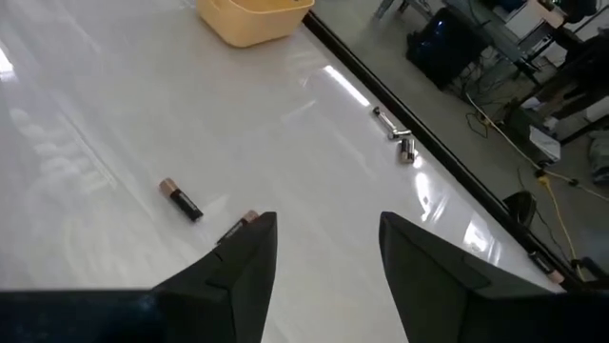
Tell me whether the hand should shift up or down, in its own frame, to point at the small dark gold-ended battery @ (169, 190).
Go down.
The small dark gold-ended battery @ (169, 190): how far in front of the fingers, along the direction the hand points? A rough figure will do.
Around 14cm forward.
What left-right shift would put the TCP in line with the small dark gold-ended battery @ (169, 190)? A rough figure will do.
I'd say 12cm to the left.
